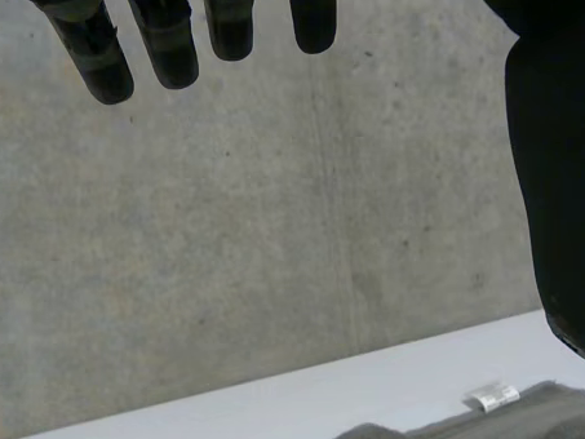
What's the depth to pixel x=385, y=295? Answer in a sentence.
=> From where the picture was taken, pixel x=385, y=295 is about 29.4 in away.
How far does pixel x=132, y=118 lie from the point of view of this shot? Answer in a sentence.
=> The distance from the camera to pixel x=132, y=118 is 25.9 in.
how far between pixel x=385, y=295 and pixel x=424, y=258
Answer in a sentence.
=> From pixel x=385, y=295 to pixel x=424, y=258 it is 3.2 in.
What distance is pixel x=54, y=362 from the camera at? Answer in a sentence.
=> From the lens, pixel x=54, y=362 is about 26.4 in away.
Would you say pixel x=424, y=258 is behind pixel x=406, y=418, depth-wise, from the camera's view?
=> Yes
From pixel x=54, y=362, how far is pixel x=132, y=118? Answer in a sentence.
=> Between pixel x=54, y=362 and pixel x=132, y=118, the distance is 13.0 in.
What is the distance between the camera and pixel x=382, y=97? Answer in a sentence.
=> From where the picture was taken, pixel x=382, y=97 is about 28.2 in away.
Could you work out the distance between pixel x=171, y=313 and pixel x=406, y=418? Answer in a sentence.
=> A straight line from pixel x=171, y=313 to pixel x=406, y=418 would be 13.3 in long.
